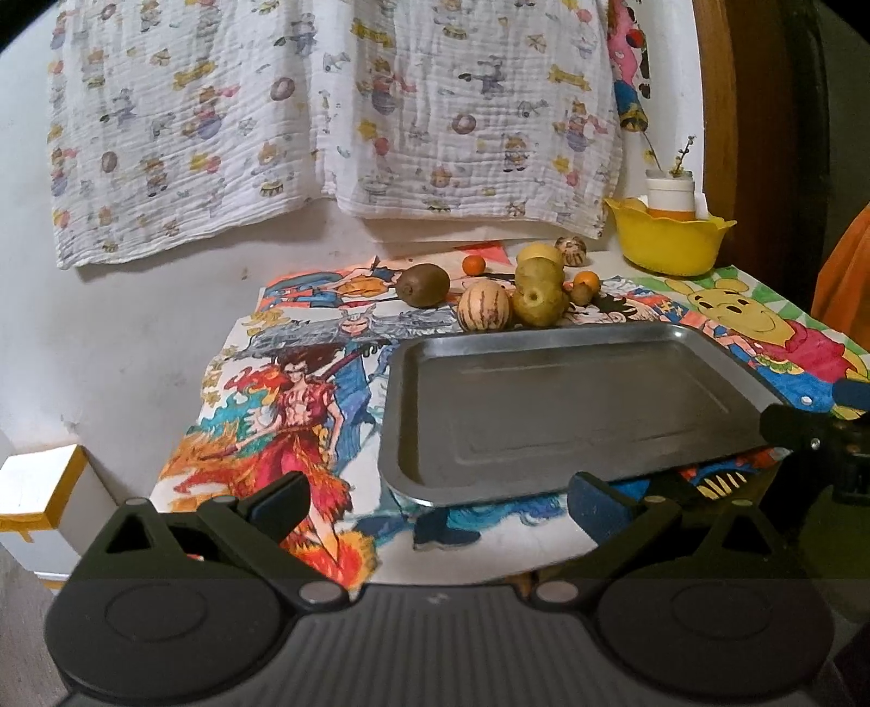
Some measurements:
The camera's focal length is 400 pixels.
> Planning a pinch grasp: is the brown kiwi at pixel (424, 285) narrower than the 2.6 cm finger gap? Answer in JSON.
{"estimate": false}
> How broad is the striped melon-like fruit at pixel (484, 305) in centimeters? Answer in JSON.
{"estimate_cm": 5.0}
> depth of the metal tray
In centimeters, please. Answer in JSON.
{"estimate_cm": 28.2}
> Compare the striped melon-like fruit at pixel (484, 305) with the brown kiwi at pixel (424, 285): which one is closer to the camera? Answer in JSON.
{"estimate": "striped melon-like fruit"}
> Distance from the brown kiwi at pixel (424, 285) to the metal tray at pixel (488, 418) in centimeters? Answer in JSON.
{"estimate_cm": 21.3}
